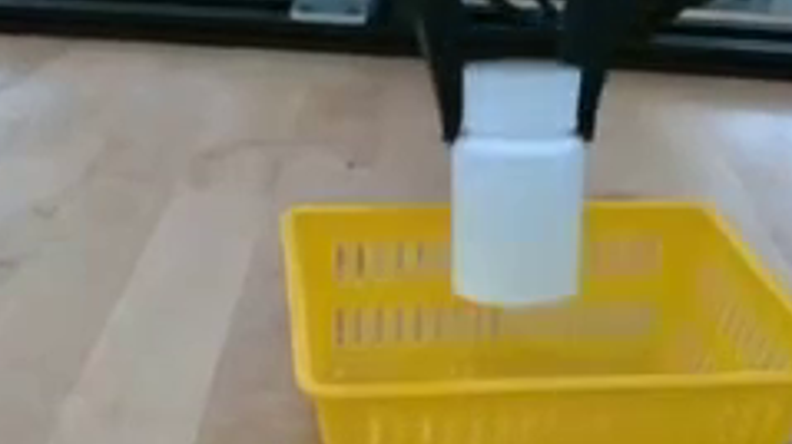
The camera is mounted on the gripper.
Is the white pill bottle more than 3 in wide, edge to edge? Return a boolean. false
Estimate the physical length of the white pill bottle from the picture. ~2.9 in
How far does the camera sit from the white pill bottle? ~12.7 in
